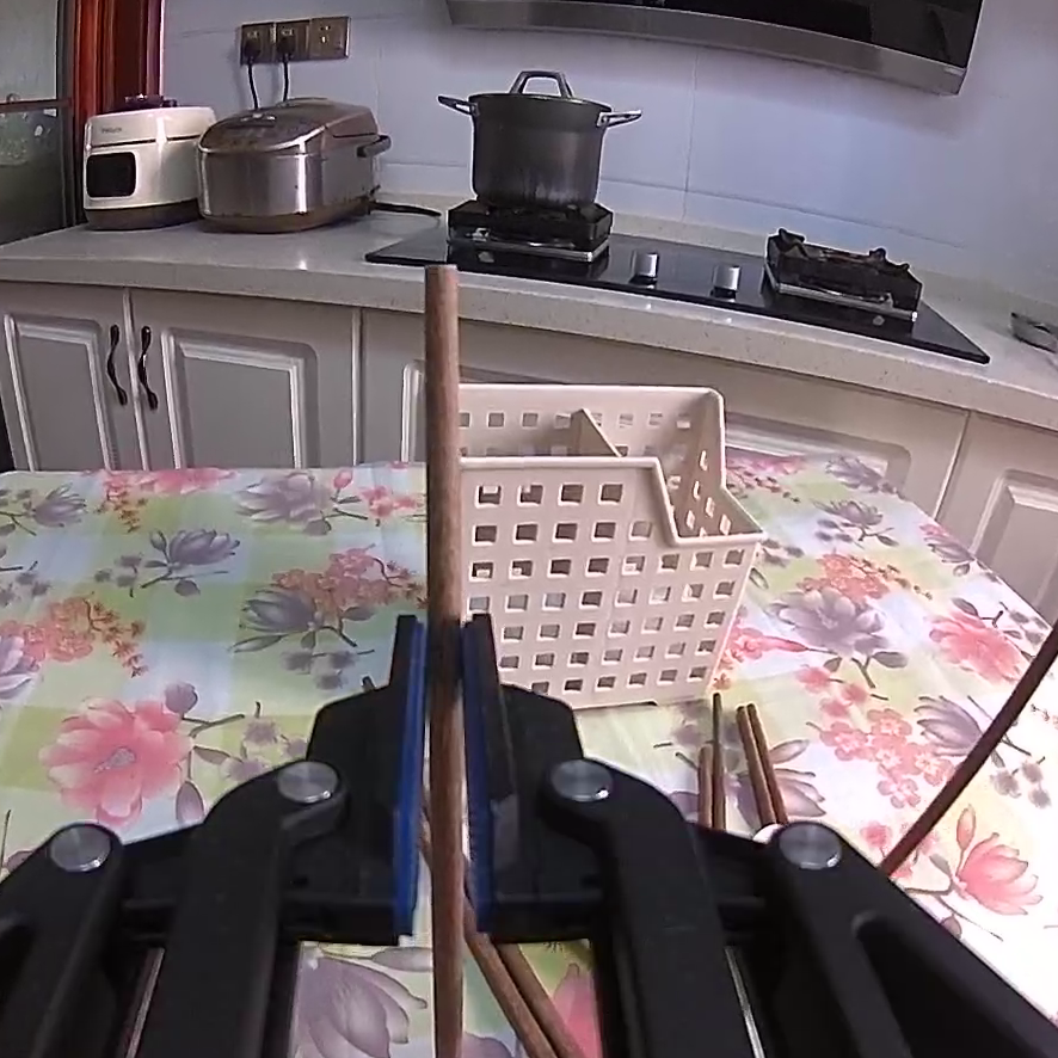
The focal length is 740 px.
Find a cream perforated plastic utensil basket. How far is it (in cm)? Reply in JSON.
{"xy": [610, 548], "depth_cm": 31.1}
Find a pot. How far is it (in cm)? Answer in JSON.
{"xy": [537, 143], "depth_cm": 94.7}
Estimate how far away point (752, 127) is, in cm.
114.0
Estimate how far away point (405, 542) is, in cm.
50.7
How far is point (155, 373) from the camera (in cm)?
105.3
